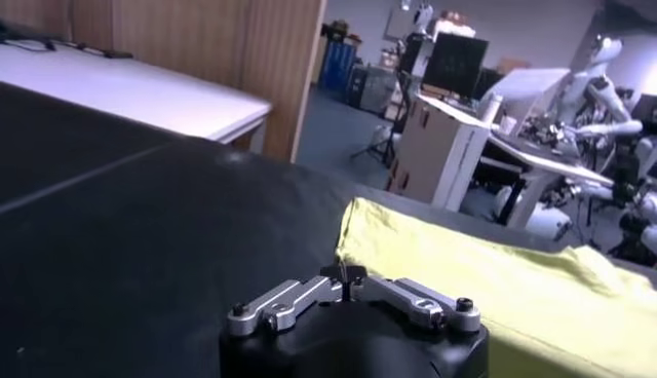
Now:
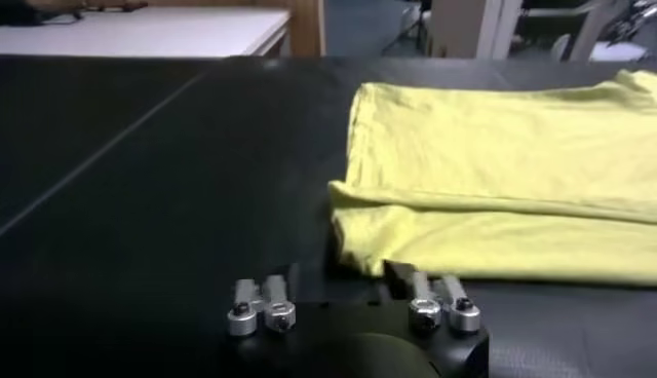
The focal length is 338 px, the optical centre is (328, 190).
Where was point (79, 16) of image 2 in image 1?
[52, 48]
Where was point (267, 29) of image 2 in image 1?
[244, 116]
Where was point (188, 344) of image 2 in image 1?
out of view
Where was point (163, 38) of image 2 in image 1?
[134, 96]
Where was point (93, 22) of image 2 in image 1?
[66, 58]
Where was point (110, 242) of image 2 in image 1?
out of view
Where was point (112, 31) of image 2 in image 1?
[82, 72]
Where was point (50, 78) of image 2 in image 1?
out of view
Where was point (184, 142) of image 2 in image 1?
[92, 233]
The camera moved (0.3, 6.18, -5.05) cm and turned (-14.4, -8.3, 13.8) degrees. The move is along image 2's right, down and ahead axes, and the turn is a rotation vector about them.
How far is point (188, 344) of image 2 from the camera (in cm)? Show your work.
Same point in image 1: out of view, so can't triangulate
Estimated depth ≈ 20.6 cm
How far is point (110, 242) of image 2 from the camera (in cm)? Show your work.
Same point in image 1: out of view, so can't triangulate
Estimated depth ≈ 27.5 cm
